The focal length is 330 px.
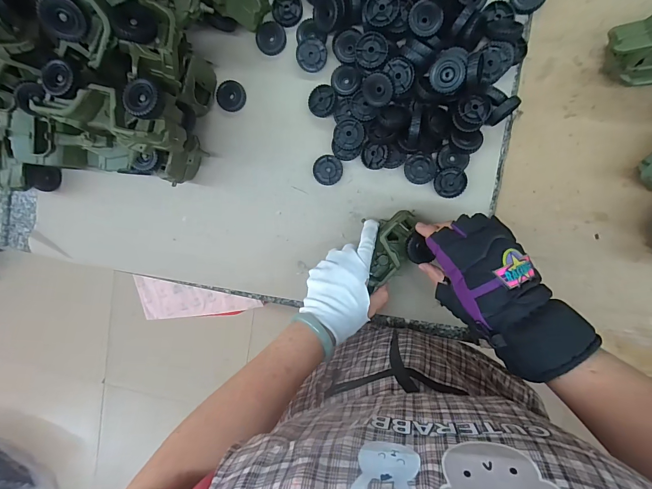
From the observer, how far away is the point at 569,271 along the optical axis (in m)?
0.474

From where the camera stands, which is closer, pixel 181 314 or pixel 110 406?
pixel 181 314

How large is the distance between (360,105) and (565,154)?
297 millimetres

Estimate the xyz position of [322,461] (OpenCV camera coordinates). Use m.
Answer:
(-0.002, 0.115, 0.177)

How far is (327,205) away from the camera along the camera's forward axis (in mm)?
513

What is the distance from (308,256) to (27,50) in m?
0.426

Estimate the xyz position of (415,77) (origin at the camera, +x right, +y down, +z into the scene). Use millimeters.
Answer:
(122, -228, 453)

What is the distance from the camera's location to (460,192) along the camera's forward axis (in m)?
0.476

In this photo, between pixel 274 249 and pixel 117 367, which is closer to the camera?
pixel 274 249

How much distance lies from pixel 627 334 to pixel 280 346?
499 millimetres

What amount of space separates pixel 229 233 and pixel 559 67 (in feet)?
1.748

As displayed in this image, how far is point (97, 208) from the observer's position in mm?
569

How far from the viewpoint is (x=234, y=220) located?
537 millimetres

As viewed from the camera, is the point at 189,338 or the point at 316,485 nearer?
the point at 316,485

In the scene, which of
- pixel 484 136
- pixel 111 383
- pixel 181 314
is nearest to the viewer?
pixel 484 136

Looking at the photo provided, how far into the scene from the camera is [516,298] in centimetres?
32.8

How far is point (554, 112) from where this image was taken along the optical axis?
0.458 m

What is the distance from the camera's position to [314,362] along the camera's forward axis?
365 millimetres

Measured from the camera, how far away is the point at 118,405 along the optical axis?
61.92 inches

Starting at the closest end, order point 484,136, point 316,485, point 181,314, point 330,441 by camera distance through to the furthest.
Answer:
point 316,485 → point 330,441 → point 484,136 → point 181,314

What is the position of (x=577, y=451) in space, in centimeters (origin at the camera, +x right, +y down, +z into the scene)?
(13.0, 10.6, 17.1)

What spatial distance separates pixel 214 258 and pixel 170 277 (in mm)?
88

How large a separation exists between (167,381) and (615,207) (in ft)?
6.751
